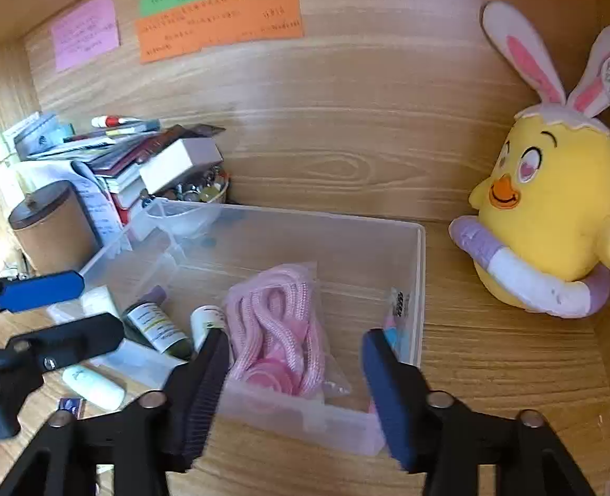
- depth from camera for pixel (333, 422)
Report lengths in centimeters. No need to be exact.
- 14 centimeters
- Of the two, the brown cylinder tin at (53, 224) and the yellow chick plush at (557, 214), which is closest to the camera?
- the yellow chick plush
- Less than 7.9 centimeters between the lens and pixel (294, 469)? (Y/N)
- N
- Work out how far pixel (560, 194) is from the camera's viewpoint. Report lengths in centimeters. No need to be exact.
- 17 centimeters
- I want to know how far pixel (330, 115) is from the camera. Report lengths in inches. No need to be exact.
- 13 inches
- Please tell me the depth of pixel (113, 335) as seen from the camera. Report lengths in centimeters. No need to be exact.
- 12 centimeters
